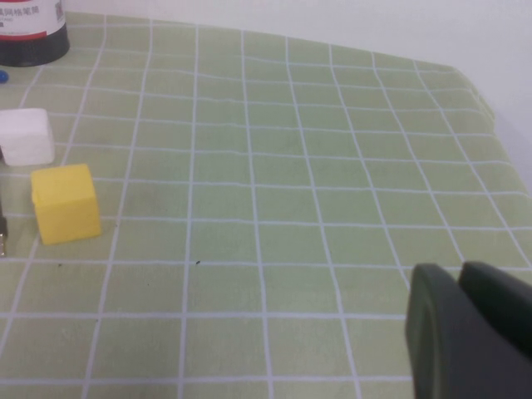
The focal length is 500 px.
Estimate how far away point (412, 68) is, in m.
0.59
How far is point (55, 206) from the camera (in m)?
0.31
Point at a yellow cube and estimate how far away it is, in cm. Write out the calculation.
Location: (63, 194)
Endpoints: (58, 167), (72, 239)
Span in pixels = √((72 - 58)² + (239 - 167)²) = 73 px
True span ≈ 4.8 cm
Distance from the camera = focal length · true span / span in pixels = 500 · 4.8 / 73 = 32.9 cm
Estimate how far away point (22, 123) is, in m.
0.36
